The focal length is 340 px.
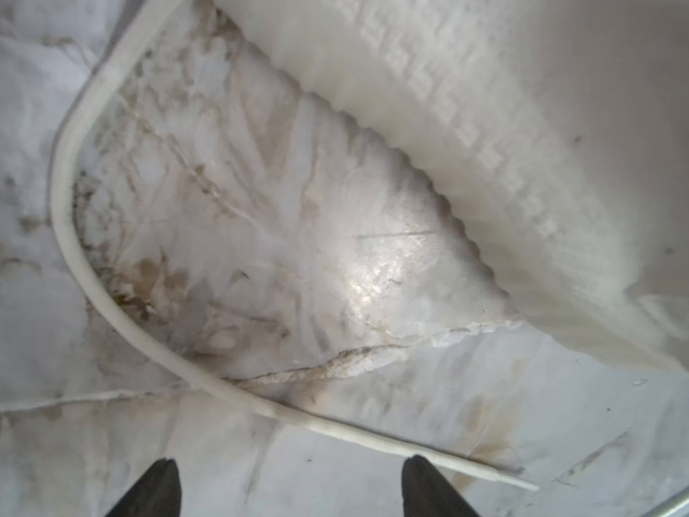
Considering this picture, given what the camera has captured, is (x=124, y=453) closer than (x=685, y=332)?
No

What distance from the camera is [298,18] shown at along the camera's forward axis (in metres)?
0.071

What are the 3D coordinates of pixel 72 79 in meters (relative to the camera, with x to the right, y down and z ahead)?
(-0.065, -0.040, 0.075)

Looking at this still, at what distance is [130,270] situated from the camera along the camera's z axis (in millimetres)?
90

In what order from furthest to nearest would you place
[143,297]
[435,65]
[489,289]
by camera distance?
[489,289], [143,297], [435,65]

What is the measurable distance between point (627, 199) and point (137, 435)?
0.477 feet

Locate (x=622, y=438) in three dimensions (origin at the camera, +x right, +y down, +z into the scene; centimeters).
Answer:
(11.7, 7.3, 16.3)

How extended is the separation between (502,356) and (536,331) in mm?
14

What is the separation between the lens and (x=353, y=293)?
11.1 cm

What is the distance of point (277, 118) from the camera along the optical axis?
9.0 cm

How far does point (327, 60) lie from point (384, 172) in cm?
3.4

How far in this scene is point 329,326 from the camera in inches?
4.41

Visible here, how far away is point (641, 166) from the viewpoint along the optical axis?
74mm

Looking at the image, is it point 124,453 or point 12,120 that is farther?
point 124,453

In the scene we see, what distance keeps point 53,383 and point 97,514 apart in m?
0.057

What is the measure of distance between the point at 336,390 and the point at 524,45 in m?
0.100

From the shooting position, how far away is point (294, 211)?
98mm

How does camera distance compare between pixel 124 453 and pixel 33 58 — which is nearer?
pixel 33 58

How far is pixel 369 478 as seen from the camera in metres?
0.137

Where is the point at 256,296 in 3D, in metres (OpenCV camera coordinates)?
(-0.028, 0.011, 0.102)

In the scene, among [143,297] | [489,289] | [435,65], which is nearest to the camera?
[435,65]

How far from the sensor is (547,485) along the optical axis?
0.534 ft
